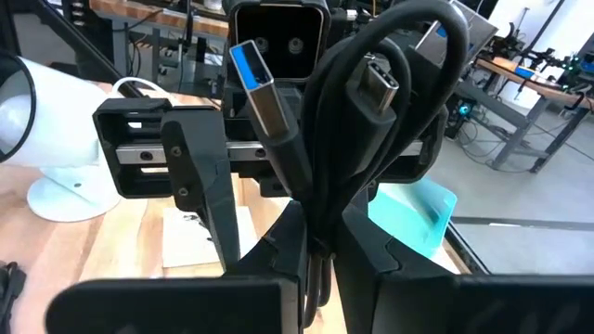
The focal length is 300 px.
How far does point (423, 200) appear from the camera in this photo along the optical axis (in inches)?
22.46

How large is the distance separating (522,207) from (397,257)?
313.8 centimetres

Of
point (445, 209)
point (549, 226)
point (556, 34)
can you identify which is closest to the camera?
point (445, 209)

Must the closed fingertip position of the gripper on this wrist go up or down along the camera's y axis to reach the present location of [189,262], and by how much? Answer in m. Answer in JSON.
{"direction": "down", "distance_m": 0.098}

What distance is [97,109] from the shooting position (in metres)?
0.141

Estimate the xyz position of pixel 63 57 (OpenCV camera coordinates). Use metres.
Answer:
(-1.809, -0.841, 2.332)

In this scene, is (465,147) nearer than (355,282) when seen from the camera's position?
No

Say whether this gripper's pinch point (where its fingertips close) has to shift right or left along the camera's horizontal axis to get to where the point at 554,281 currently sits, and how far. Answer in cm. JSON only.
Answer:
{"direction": "right", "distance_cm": 2.0}

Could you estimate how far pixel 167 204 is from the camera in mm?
433

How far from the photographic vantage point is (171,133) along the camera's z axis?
13.9 centimetres

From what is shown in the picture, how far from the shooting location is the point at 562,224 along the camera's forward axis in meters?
2.447

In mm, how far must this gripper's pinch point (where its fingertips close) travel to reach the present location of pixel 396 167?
104

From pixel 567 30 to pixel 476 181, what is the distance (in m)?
2.226

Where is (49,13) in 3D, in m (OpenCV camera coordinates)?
(-0.362, -0.224, 0.441)

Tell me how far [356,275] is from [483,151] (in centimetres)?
378.8

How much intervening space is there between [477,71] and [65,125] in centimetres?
411.2

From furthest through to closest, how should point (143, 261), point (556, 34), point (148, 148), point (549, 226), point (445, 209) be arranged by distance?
1. point (556, 34)
2. point (549, 226)
3. point (445, 209)
4. point (143, 261)
5. point (148, 148)

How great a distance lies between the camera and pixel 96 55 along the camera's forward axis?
0.466 m

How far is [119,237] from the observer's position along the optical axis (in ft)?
1.211

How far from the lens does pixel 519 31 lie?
3.399 metres

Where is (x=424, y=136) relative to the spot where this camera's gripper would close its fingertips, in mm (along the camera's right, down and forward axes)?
(64, -35, 65)

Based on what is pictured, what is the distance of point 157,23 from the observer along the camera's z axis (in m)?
1.347

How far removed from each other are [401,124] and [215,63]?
2602 mm

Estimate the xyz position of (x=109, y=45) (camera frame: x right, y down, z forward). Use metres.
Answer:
(-0.924, -0.594, 1.483)

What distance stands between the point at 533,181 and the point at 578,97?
844mm

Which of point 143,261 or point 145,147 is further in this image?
point 143,261

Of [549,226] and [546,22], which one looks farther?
[546,22]
